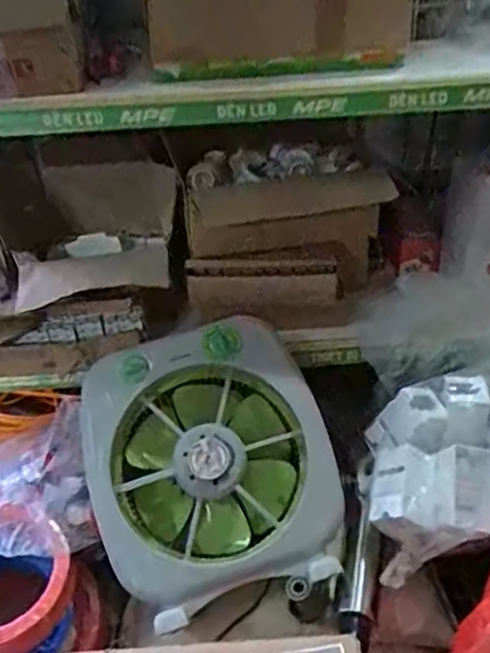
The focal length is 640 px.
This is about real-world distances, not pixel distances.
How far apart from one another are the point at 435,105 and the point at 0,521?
34.44 inches

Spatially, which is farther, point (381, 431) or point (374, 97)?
point (381, 431)

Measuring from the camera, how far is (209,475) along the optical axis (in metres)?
0.923

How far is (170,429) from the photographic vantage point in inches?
41.32

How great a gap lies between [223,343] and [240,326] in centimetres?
3.7

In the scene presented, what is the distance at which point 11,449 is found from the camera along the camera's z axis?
103.8cm

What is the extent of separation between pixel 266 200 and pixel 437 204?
390 mm

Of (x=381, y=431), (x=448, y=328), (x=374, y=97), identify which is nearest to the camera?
(x=374, y=97)

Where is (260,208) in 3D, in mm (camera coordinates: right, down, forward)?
(26, -198, 1066)

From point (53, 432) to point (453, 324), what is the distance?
2.302 feet

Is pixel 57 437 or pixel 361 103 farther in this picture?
pixel 57 437

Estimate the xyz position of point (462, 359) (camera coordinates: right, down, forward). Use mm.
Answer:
(373, 57, 1092)

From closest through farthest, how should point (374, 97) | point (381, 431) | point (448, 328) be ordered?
point (374, 97)
point (381, 431)
point (448, 328)

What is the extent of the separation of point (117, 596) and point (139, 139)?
2.739ft

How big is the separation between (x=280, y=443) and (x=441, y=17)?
0.934 metres

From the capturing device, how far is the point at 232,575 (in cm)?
91.5

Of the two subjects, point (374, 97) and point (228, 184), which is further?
point (228, 184)

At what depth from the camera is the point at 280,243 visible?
3.565 feet

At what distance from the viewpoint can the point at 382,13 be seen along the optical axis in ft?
3.155

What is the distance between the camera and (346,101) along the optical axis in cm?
91.3

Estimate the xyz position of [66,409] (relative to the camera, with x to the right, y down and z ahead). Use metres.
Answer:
(-0.287, 0.133, 1.021)

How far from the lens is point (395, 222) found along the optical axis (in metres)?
1.277

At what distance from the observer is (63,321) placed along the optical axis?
1.058 meters
